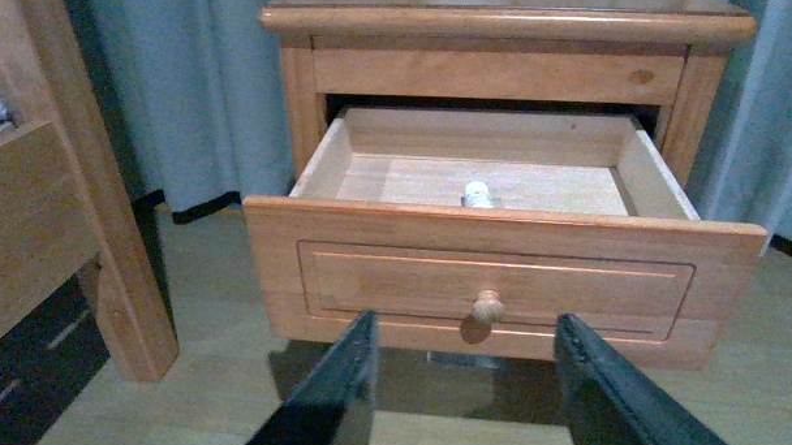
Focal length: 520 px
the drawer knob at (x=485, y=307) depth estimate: 36.9 cm
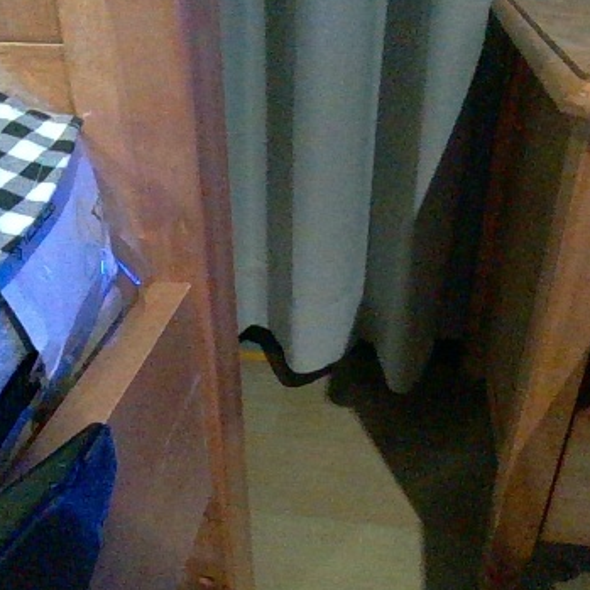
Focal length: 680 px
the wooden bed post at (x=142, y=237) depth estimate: 35.4 cm
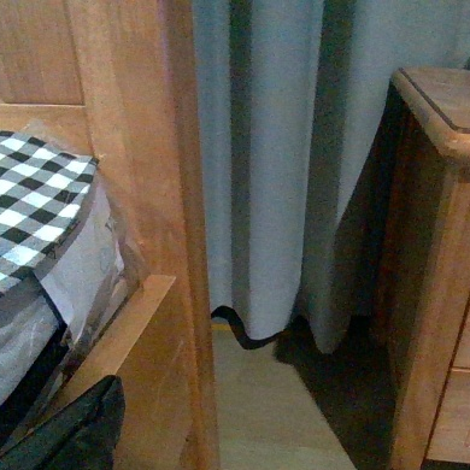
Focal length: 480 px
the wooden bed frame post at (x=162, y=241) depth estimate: 35.2 cm
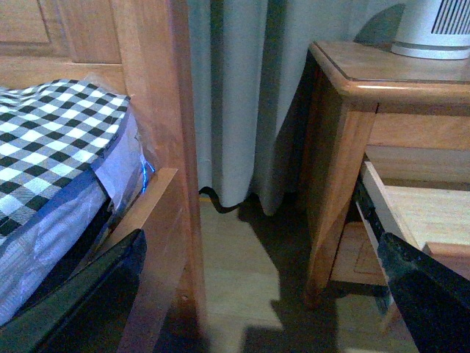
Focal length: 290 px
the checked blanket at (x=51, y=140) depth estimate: 22.5 cm
